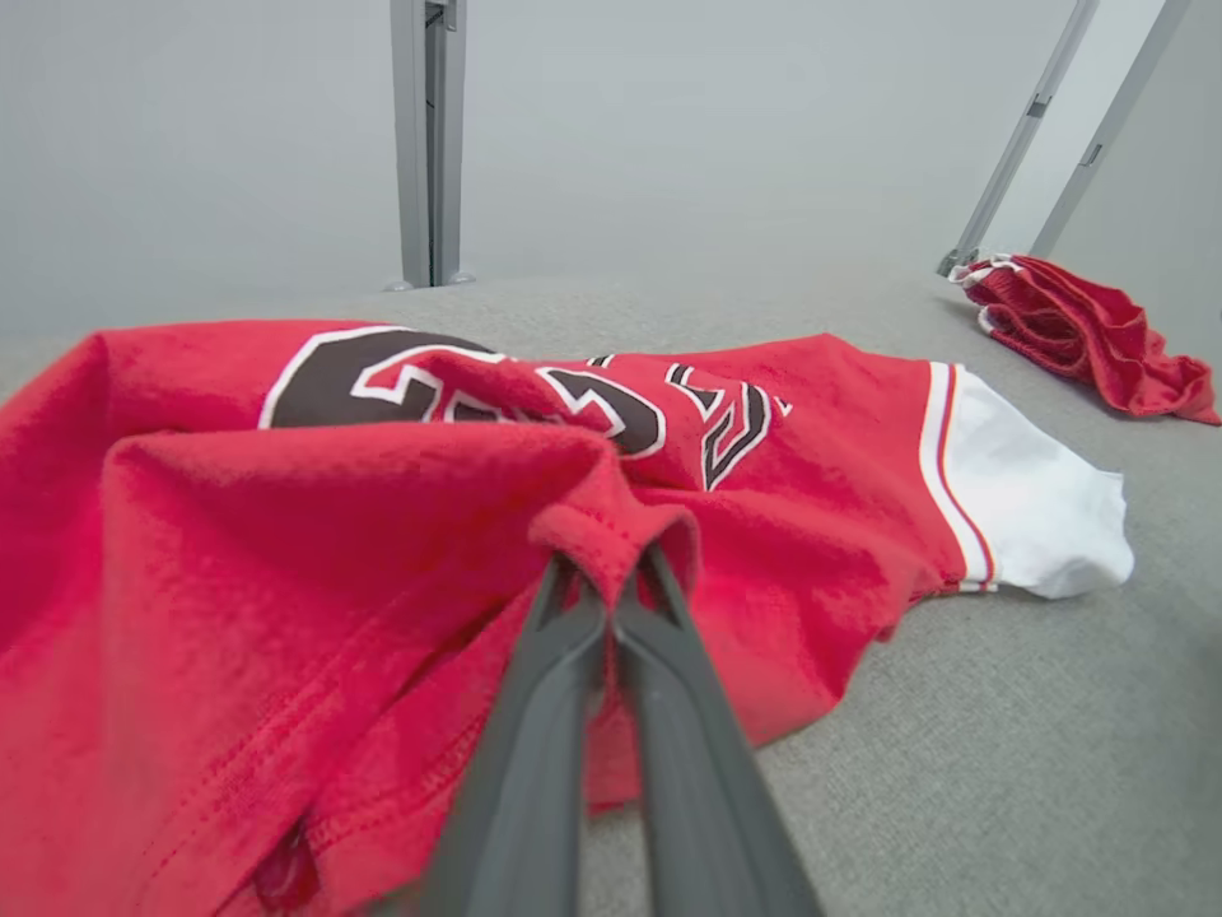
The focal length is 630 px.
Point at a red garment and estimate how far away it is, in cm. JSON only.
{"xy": [1057, 316], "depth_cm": 42.1}
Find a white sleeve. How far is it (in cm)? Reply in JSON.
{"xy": [1034, 507], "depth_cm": 26.2}
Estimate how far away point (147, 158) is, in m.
0.476
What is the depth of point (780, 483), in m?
0.222
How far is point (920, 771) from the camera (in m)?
0.184
